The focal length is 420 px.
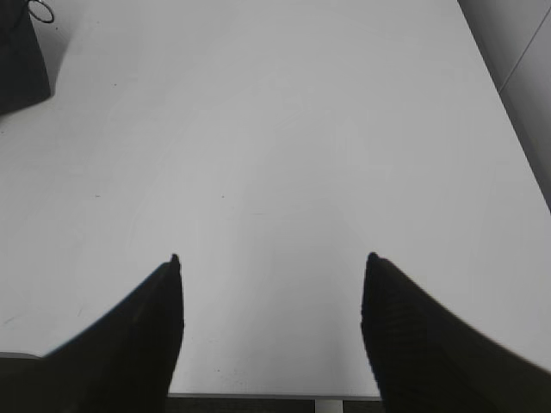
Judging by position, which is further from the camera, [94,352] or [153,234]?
[153,234]

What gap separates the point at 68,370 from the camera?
0.069 metres

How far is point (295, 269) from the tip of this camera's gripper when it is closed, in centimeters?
23.7

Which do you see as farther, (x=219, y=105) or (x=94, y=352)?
(x=219, y=105)

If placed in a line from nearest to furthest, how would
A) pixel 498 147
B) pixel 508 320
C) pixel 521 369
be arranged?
pixel 521 369, pixel 508 320, pixel 498 147

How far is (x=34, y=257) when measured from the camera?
1.148 ft

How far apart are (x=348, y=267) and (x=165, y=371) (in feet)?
0.892

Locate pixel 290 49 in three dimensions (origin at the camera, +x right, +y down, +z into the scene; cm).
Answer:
(1.6, -17.6, 52.8)

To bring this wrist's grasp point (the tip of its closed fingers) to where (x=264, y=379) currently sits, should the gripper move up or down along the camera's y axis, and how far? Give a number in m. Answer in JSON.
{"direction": "down", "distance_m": 0.110}

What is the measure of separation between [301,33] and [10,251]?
40.7 centimetres

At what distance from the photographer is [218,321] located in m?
0.326

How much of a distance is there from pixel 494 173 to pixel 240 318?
11.39 inches

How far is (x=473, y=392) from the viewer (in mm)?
62

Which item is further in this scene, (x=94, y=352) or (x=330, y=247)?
(x=330, y=247)

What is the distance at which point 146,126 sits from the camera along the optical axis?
1.447ft

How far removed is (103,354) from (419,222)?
0.352 metres

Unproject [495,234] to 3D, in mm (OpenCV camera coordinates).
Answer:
(197, 39, 384)

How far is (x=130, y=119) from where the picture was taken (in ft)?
1.461

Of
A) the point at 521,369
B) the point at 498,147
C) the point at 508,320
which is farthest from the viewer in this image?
the point at 498,147

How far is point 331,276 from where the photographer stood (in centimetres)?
35.2

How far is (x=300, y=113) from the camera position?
464 mm

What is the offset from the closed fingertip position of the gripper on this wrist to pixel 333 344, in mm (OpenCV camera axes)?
(44, 91, 199)

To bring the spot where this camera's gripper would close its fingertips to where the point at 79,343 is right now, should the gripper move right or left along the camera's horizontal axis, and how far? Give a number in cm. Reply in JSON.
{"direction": "left", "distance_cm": 3.5}

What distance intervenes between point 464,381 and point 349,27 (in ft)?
1.830

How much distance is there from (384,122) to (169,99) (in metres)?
0.237

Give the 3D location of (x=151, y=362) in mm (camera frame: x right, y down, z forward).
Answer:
(-27, 37, 91)

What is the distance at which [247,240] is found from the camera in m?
0.368
